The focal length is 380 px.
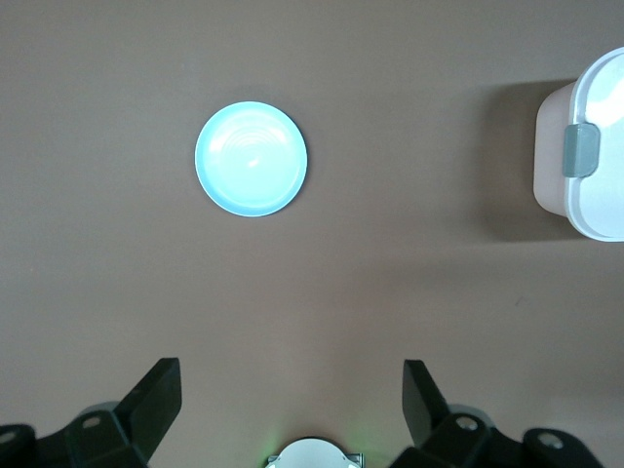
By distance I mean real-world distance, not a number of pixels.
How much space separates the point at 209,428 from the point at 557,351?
0.670 m

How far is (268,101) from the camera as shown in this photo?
0.613 meters

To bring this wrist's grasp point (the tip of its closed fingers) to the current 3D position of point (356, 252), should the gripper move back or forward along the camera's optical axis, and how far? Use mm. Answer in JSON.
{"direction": "forward", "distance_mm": 492}

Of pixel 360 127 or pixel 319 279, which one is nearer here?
pixel 360 127

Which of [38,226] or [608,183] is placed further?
[38,226]

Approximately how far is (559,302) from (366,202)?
38.6cm

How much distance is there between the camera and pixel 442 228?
64.2 centimetres

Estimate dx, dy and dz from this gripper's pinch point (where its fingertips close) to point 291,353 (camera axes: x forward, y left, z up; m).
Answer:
(0.533, 0.034, -0.150)

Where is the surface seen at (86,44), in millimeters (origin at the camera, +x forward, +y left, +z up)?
(606, 370, 314)

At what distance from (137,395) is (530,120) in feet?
2.210

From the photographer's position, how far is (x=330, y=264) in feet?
2.171

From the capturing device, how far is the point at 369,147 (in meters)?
0.621

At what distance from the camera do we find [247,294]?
0.678 m

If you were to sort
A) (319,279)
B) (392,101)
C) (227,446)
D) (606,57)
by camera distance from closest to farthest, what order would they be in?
(606,57), (392,101), (319,279), (227,446)

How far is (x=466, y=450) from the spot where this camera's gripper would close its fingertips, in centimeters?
8.7

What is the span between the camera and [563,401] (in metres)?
0.696

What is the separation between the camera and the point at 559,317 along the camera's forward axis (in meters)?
0.665

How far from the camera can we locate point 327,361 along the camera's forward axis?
2.289 feet

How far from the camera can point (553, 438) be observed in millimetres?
94

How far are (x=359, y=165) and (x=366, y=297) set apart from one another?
232mm

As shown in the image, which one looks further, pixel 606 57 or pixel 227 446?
pixel 227 446

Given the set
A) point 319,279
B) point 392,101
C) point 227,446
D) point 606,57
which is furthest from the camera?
point 227,446

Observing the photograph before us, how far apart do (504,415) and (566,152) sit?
503 mm

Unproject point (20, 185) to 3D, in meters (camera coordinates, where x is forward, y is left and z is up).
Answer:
(0.655, 0.515, 0.092)

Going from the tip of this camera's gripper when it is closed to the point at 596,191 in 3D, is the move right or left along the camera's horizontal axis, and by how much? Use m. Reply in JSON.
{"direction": "right", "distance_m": 0.365}

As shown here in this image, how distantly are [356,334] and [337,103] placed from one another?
1.318 feet

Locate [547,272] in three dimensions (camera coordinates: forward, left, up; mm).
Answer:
(650, -403, -59)
